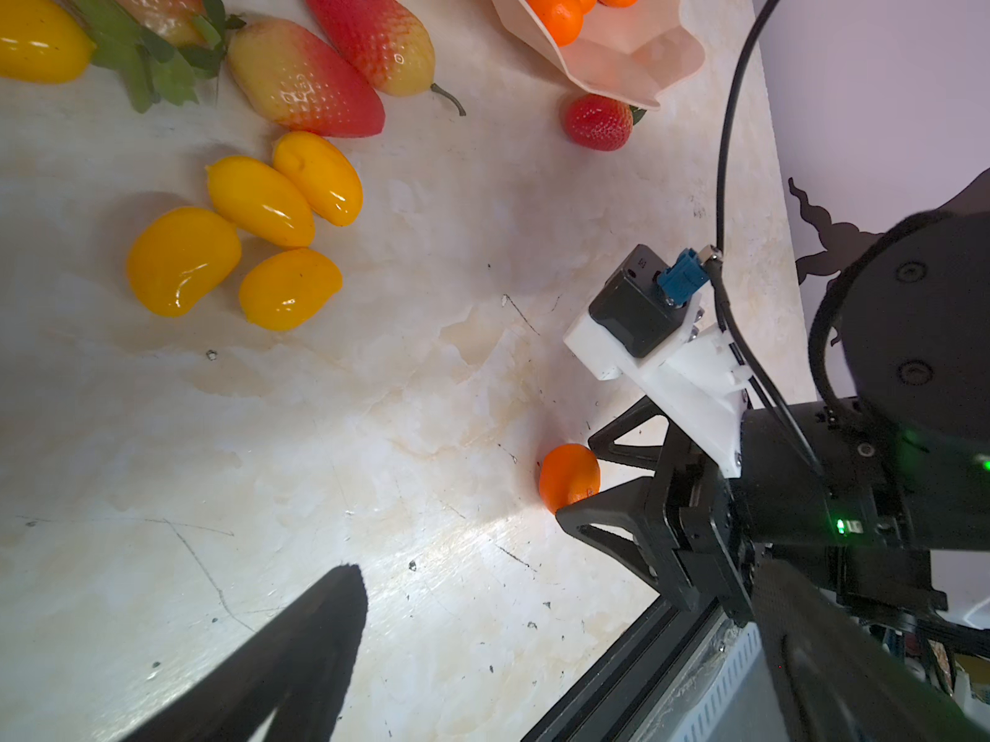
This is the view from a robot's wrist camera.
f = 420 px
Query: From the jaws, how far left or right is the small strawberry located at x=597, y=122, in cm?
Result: Right: 3.1 cm
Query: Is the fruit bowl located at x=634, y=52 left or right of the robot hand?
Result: Right
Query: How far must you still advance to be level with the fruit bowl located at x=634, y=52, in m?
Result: About 0.315 m
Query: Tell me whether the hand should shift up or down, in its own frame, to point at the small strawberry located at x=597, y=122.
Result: Up
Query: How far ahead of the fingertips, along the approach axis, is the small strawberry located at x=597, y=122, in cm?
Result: About 27.1 cm
